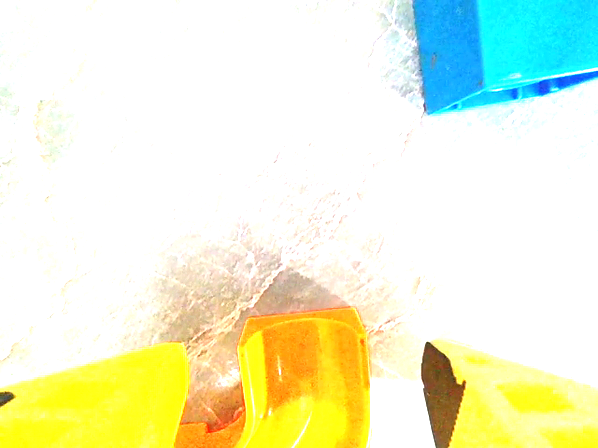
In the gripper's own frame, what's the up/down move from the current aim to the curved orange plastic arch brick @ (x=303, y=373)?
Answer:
The TCP, moving up or down in the tool frame to center on the curved orange plastic arch brick @ (x=303, y=373), needs to go 1.0 centimetres down.
